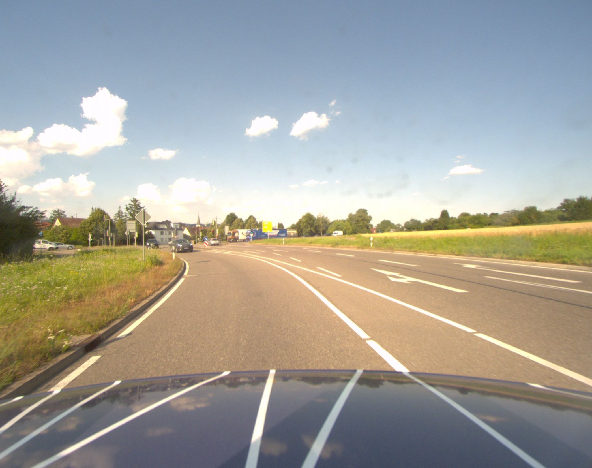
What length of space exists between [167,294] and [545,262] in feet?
43.4

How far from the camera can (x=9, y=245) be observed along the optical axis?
618 inches

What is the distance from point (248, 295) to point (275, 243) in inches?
1415

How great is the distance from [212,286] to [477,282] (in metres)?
8.46

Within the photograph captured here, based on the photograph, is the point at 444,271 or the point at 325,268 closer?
the point at 444,271

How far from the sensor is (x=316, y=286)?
26.9ft

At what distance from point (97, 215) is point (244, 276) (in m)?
67.9

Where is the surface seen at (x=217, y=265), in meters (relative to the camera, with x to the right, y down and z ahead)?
(-4.99, 1.95, 15.60)

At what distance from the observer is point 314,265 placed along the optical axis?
14.0 m

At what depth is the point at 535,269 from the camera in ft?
33.4

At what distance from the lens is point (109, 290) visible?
22.3 feet

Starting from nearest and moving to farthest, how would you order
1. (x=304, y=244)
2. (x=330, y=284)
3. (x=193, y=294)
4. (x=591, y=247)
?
(x=193, y=294) < (x=330, y=284) < (x=591, y=247) < (x=304, y=244)

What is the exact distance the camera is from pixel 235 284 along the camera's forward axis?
29.9ft

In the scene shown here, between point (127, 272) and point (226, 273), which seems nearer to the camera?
point (127, 272)

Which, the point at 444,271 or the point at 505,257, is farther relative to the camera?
the point at 505,257

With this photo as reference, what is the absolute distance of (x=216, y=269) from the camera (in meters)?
13.5

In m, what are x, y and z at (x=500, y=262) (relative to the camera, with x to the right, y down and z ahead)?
(8.59, 1.22, 11.83)

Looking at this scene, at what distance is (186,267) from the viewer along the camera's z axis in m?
14.9

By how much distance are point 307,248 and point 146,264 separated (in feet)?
66.6

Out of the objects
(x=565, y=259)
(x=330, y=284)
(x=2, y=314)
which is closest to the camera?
(x=2, y=314)

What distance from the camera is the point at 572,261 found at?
9.58 m

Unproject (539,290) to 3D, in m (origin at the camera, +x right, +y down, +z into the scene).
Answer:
(6.08, 1.42, 7.08)

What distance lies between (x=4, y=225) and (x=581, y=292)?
27.0 metres
